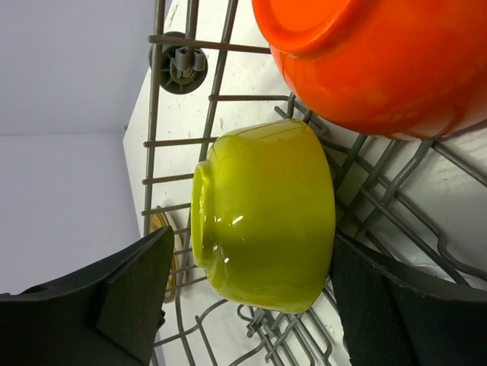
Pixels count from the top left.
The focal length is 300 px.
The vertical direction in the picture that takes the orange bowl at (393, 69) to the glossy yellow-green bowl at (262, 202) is down.
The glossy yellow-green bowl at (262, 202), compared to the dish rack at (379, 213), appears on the left side in the image.
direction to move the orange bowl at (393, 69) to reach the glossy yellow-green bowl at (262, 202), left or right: left
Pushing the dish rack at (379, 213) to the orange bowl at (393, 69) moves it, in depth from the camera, closer
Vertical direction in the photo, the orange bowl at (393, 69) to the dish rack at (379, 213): down.
